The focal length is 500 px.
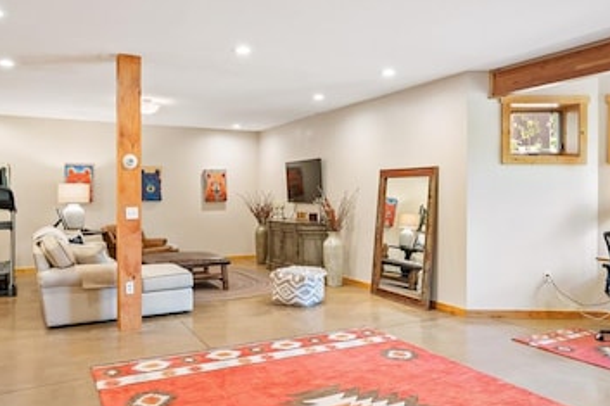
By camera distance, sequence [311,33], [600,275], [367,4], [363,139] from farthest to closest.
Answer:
1. [363,139]
2. [600,275]
3. [311,33]
4. [367,4]

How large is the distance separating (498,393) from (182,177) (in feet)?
24.9

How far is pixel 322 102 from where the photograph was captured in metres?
7.54

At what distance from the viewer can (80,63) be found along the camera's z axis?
5.20m

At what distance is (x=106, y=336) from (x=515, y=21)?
184 inches

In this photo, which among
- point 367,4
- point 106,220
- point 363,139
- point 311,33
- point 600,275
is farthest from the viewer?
point 106,220

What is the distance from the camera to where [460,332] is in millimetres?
5065

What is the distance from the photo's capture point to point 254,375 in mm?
3835

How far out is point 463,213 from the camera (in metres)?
5.69

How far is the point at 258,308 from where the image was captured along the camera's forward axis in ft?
19.9

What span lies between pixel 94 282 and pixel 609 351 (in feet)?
16.5

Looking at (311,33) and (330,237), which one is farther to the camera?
(330,237)

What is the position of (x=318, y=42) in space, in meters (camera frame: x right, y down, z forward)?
(0.12, -1.48, 4.54)

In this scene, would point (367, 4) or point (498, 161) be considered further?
point (498, 161)

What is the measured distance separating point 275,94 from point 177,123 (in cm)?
334

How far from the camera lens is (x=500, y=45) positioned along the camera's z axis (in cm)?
467

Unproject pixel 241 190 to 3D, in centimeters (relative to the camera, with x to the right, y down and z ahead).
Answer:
(-136, -26, 1041)

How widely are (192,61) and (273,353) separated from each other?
3.05m

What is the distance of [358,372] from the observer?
3.90m

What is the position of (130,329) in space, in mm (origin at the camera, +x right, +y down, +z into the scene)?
(-1799, 1294, 5071)

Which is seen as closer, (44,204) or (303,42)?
(303,42)

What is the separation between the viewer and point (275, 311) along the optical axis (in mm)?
5898

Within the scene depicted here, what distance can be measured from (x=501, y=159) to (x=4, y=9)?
5.01 m
